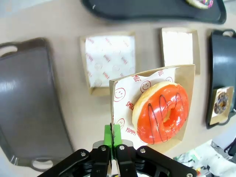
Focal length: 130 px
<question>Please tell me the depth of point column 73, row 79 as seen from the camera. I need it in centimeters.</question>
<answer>32.2 centimeters from the camera.</answer>
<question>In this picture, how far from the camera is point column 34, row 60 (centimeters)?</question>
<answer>The depth is 28.6 centimeters.</answer>
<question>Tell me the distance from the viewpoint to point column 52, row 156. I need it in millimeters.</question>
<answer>Its depth is about 360 millimeters.</answer>
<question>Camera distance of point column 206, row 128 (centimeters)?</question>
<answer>I'd estimate 42.7 centimeters.</answer>
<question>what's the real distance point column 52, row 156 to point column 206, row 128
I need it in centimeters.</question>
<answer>Just about 56.7 centimeters.</answer>
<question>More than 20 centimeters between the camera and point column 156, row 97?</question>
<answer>No.</answer>
